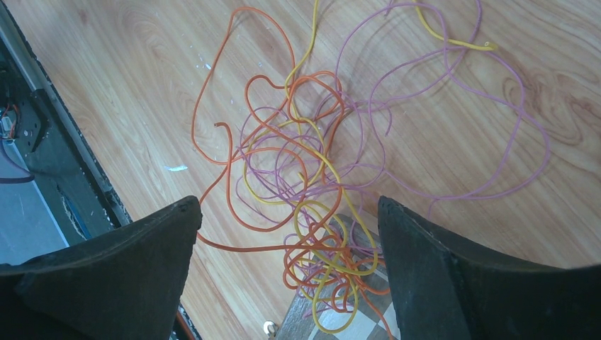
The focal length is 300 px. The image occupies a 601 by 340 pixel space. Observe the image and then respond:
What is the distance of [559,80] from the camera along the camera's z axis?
0.15 m

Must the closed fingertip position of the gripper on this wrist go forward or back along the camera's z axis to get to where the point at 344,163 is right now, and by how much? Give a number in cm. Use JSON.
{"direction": "forward", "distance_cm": 6.4}

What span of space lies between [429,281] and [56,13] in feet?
1.58

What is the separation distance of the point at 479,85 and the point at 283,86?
0.12m

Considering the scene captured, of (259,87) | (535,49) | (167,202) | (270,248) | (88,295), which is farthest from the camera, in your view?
(167,202)

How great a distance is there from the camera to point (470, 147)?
173 millimetres

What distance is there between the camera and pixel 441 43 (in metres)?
0.17

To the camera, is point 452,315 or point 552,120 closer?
point 452,315

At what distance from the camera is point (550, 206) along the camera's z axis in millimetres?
160

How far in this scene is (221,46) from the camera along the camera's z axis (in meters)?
0.25

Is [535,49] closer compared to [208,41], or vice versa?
[535,49]

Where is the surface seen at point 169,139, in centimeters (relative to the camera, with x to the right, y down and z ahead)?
(-12.7, -2.8, 30.0)

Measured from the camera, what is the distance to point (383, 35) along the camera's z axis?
0.19m

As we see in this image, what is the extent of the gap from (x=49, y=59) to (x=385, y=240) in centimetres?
47.2

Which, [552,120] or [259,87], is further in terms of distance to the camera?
[259,87]

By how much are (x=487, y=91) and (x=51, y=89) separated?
496 mm

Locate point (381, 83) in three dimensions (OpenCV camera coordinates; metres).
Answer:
(0.053, -0.053, 0.192)

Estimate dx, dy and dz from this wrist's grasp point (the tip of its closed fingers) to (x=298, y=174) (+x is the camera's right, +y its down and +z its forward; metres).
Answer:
(0.007, -0.013, 0.083)

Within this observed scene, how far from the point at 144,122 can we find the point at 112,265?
0.883ft

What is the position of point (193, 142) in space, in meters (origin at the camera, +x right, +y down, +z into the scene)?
(-0.098, -0.024, 0.284)

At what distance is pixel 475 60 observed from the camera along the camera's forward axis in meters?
0.17

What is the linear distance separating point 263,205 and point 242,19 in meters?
0.15

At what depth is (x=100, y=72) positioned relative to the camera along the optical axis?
1.113ft

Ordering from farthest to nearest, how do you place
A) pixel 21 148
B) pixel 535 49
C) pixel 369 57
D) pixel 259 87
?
pixel 21 148
pixel 259 87
pixel 369 57
pixel 535 49

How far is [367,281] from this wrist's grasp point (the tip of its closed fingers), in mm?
86

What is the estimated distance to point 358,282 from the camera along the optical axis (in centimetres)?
19.5

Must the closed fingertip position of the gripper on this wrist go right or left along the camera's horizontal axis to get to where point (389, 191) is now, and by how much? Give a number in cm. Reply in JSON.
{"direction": "right", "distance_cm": 6.7}
